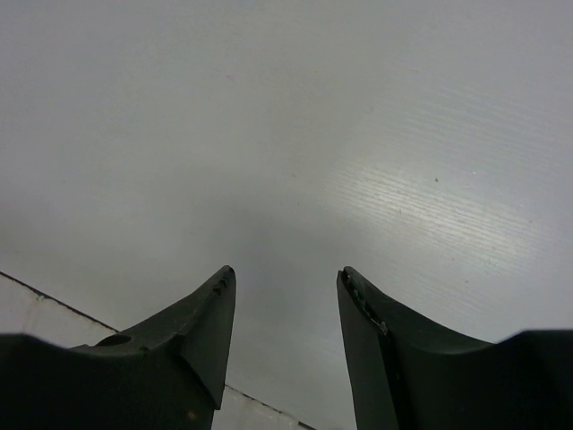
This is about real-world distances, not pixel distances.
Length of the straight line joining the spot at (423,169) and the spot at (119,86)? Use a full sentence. As the crow flies, the spot at (423,169) to the spot at (119,86) is 28.8 centimetres.
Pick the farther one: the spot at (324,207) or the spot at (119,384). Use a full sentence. Of the two, the spot at (324,207) and the spot at (119,384), the farther is the spot at (324,207).
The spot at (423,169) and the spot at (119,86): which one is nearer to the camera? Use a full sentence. Between the spot at (423,169) and the spot at (119,86), the one closer to the camera is the spot at (423,169).
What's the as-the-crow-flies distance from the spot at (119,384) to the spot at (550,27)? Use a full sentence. The spot at (119,384) and the spot at (550,27) are 35.7 centimetres apart.
